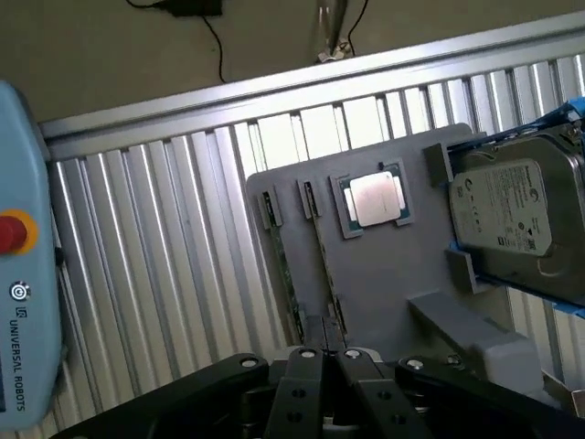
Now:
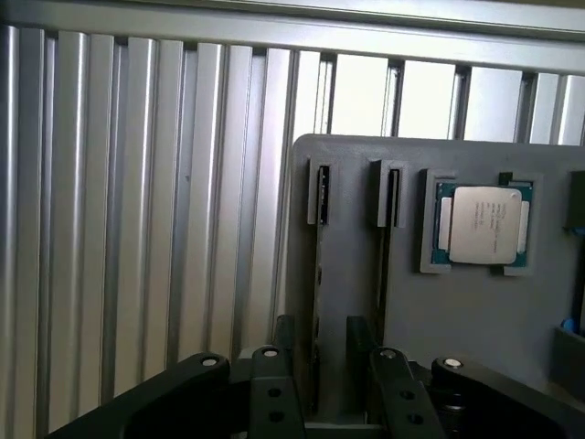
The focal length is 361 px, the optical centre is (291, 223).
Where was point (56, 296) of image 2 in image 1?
[127, 321]
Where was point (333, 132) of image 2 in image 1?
[268, 167]
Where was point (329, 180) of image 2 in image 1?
[270, 200]
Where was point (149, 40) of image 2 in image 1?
[141, 146]
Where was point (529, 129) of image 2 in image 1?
[391, 129]
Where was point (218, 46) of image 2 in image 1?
[184, 137]
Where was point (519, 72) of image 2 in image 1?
[373, 97]
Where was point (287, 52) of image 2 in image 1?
[226, 128]
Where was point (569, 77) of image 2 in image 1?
[405, 91]
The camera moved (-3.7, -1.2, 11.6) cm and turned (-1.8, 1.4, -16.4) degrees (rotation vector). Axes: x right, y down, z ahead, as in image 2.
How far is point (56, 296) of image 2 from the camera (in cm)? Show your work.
In image 1: (127, 321)
Lens distortion: small
Without the rotation = (127, 321) rotated by (1.8, -1.4, 16.4) degrees = (98, 259)
Disparity in x = 98 - 56 = 42 px
Pixels from centre = 98 - 291 = -193 px
Depth = (focal length × move right - pixels from centre × move ahead) / disparity = (361 × (-3.7) - (-193) × 11.6) / 42 = (-1335.7 - (-2238.8)) / 42 = 903.1 / 42 = 21.5 cm
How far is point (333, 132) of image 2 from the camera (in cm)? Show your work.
In image 1: (268, 167)
Lens distortion: small
Without the rotation = (268, 167) rotated by (1.8, -1.4, 16.4) degrees = (278, 150)
Disparity in x = 278 - 333 = -55 px
Pixels from centre = 278 - 291 = -13 px
Depth = (focal length × move right - pixels from centre × move ahead) / disparity = (361 × (-3.7) - (-13) × 11.6) / (-55) = (-1335.7 - (-150.8)) / (-55) = -1184.9 / (-55) = 21.5 cm
